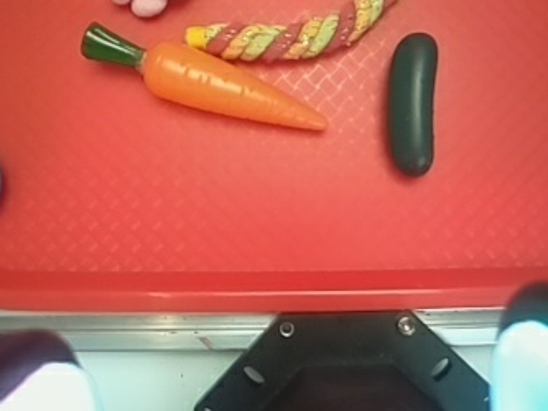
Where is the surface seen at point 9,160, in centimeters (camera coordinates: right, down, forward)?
(-14.2, -2.4, 29.3)

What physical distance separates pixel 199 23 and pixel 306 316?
164 mm

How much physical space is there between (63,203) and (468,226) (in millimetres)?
215

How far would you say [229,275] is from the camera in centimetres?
28.7

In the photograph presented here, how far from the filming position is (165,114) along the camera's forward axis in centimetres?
28.8

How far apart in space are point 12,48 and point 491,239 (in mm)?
277

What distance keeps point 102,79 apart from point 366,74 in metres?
0.141

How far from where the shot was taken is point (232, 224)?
288 millimetres

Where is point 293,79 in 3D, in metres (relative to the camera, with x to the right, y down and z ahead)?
(0.010, -0.066, 0.284)

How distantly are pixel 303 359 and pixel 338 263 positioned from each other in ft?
0.167

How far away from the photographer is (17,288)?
28.5 cm

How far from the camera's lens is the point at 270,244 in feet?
0.942

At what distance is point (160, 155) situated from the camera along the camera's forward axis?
0.289 meters

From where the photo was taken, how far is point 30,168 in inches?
11.52

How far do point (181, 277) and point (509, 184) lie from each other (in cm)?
17.9

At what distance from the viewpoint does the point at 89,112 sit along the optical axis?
291 millimetres

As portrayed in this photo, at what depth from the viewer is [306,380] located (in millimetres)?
262

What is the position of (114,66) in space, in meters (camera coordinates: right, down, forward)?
(-0.086, -0.074, 0.290)
